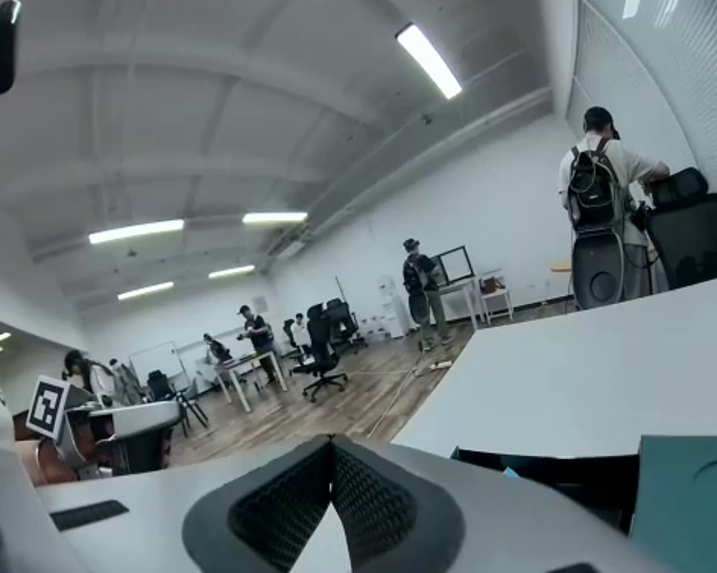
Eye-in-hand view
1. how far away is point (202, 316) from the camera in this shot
roughly 5273 mm
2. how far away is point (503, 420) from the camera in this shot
roughly 338 mm
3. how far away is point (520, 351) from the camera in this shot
roughly 573 mm
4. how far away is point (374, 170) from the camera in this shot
roughly 4323 mm
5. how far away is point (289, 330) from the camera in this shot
roughly 5945 mm
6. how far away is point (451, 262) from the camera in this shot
roughly 3301 mm
